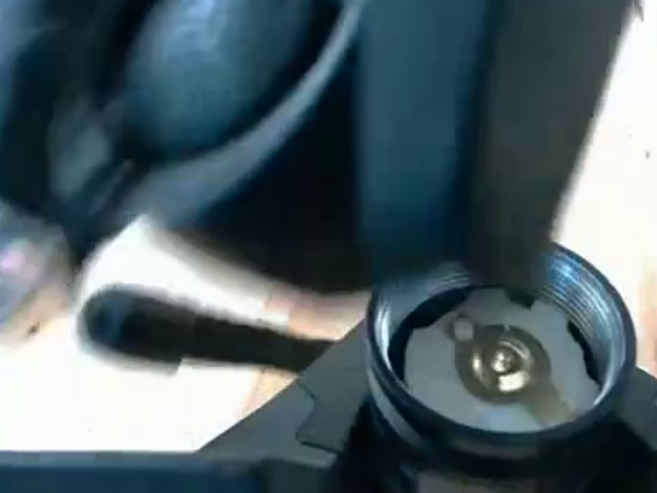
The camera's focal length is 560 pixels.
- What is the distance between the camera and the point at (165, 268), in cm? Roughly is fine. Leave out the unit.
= 23
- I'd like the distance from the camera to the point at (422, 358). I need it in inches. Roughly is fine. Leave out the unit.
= 3
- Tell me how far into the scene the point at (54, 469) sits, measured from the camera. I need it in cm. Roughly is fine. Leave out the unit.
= 4
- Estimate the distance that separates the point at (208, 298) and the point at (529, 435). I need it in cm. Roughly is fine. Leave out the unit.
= 17
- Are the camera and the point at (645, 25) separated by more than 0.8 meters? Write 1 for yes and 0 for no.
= 0
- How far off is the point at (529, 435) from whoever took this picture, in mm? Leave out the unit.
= 59
